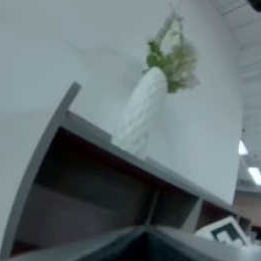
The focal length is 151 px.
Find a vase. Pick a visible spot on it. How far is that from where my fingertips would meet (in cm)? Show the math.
Where the fingertips would meet: at (153, 222), depth ≈ 11.0 cm
Vase: at (142, 112), depth ≈ 24.0 cm
Ahead = object depth - fingertip depth = 24.0 - 11.0 = 13.0 cm
Right of the fingertips ≈ -1.0 cm
Down from the fingertips ≈ -11.8 cm
Distance = sqrt(ahead^2 + right^2 + down^2) = sqrt(13.0^2 + (-1.0)^2 + (-11.8)^2) = 17.6 cm
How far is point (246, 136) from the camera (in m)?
2.65
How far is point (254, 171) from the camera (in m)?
3.17
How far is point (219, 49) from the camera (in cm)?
81.9
